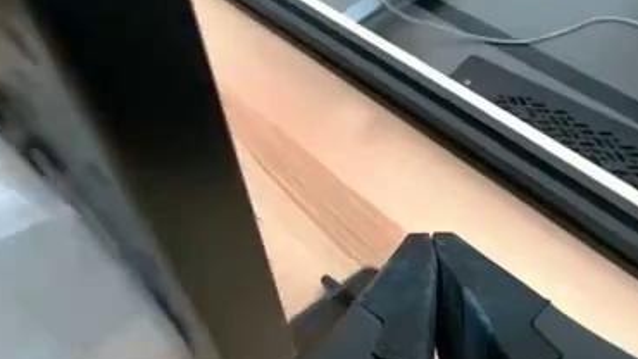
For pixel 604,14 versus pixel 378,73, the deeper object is pixel 604,14.
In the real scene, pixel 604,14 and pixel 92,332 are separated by 1735 mm, point to point.
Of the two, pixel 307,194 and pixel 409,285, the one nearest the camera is pixel 409,285.
